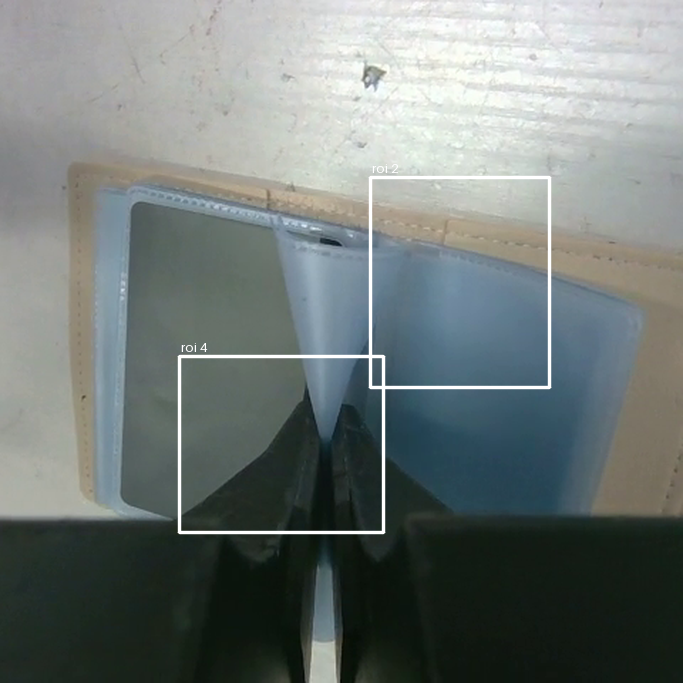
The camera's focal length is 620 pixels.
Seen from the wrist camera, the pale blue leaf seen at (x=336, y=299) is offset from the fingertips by 0.003 meters to the right.
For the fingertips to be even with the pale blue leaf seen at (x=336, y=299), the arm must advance 0.016 meters.
